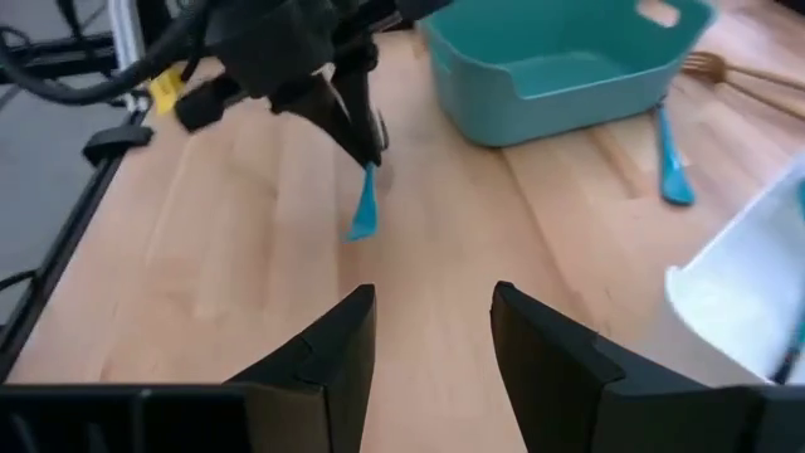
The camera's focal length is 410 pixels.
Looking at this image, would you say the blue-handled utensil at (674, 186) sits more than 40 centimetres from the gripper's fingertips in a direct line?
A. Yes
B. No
B
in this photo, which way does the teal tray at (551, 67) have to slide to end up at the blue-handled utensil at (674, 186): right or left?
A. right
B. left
A
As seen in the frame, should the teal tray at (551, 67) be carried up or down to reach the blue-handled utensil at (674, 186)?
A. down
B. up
A
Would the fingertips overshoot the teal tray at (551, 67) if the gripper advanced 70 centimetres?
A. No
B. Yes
B
